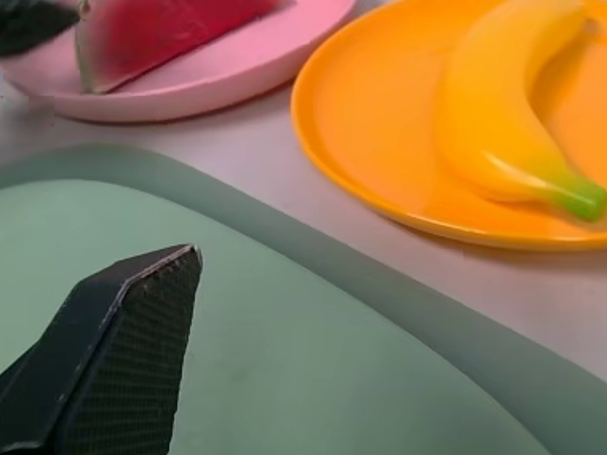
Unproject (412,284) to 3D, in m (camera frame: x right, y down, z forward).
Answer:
(0.034, 0.018, 0.194)

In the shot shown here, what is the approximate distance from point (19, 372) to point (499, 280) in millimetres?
152

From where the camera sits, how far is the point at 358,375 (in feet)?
0.561

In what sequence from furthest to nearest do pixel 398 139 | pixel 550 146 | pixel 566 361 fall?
pixel 398 139 > pixel 550 146 > pixel 566 361

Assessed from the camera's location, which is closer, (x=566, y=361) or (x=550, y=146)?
(x=566, y=361)

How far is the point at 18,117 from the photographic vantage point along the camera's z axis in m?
0.330

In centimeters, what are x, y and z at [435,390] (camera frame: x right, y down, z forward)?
(3.4, 4.2, 16.3)

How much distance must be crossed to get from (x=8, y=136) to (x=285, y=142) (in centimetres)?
14.3

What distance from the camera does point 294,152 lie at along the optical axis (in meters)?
0.263

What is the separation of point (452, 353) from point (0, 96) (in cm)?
29.3

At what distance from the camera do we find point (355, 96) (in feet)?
0.900

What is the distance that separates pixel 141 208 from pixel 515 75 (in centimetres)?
15.1

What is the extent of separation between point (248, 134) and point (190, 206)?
0.168 feet

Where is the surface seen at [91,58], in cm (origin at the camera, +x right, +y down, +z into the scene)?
(-10.2, -8.3, 31.4)

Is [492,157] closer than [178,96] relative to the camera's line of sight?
Yes

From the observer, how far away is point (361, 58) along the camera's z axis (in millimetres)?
296

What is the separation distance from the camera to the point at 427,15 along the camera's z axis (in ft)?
1.030

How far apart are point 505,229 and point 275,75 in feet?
0.449

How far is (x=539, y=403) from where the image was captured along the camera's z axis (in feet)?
0.506

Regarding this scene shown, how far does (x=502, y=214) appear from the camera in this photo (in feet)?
0.677

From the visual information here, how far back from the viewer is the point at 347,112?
26.6 centimetres

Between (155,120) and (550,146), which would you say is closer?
(550,146)

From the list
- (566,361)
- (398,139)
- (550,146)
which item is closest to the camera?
(566,361)
